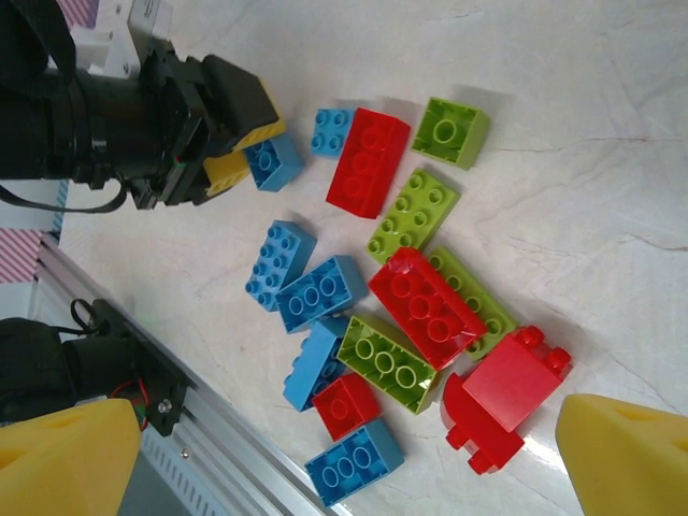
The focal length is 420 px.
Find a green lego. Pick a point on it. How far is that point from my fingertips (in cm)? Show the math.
Where the fingertips would meet: at (345, 418), depth ≈ 9.3 cm
Green lego: at (424, 203), depth ≈ 25.5 cm
Forward = object depth - fingertip depth = 25.5 - 9.3 = 16.2 cm
Right of the fingertips ≈ 5.0 cm
Down from the fingertips ≈ -6.9 cm
Distance = √(forward² + right² + down²) = √(16.2² + 5.0² + (-6.9)²) = 18.3 cm
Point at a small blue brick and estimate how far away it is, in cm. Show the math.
Position in the image: (369, 454)
Edge pixels: (342, 441), (367, 485)
Apparent size = √((367 - 342)² + (485 - 441)²) = 51 px
Physical size ≈ 3.1 cm
Distance from the camera = focal length × physical size / apparent size = 420 × 3.1 / 51 = 25.5 cm
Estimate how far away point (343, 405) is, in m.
0.275
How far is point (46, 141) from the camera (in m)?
0.198
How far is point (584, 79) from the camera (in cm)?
21.3
